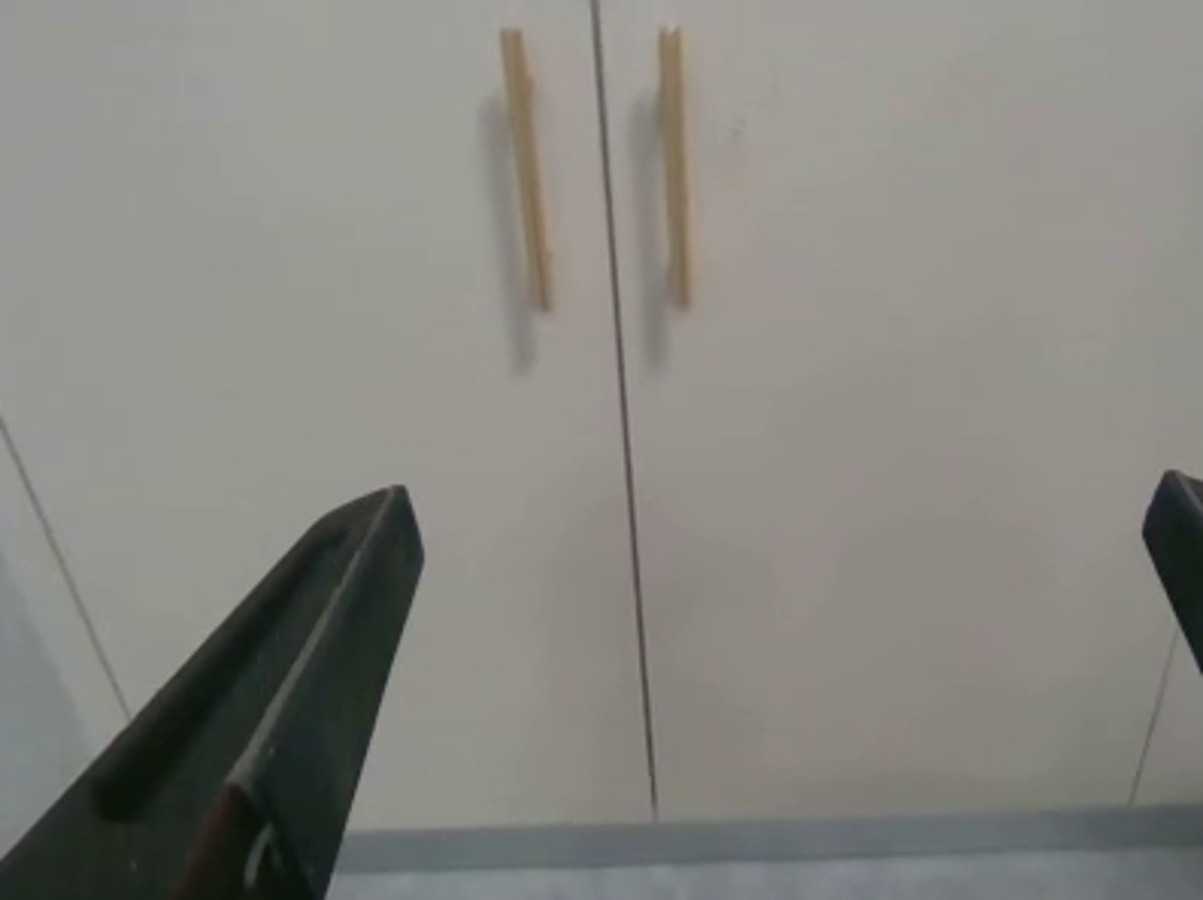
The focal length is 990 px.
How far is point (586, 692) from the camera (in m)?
0.74
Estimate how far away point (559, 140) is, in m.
0.53
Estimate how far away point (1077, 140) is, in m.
0.54
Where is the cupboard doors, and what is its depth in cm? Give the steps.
Location: (598, 365)
Edges: (4, 428), (617, 383)
Span in pixels = √((617 - 4)² + (428 - 383)²) = 615 px
True span ≈ 39.0 cm
Depth = focal length × true span / span in pixels = 990 × 39.0 / 615 = 62.8 cm
